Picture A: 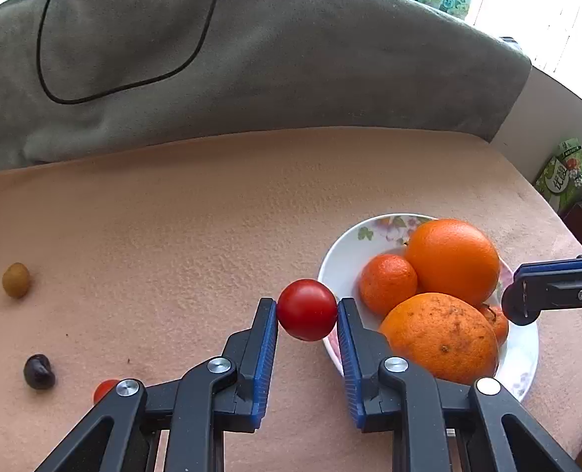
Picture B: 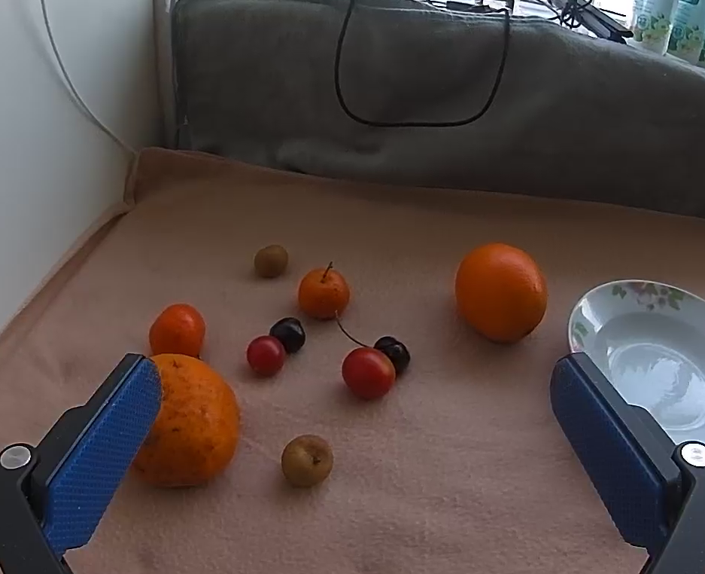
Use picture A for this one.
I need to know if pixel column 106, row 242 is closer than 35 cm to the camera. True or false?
true

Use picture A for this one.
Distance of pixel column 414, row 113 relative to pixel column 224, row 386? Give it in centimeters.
Close to 40.4 cm.

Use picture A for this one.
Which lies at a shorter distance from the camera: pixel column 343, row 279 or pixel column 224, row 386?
Pixel column 224, row 386 is nearer the lens.

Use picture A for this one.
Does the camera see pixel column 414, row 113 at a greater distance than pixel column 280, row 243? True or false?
true

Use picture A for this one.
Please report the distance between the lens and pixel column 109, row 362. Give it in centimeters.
Roughly 15.8 cm from the viewpoint.

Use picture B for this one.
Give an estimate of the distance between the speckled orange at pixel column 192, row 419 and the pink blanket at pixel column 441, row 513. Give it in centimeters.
Estimated: 13.6 cm.

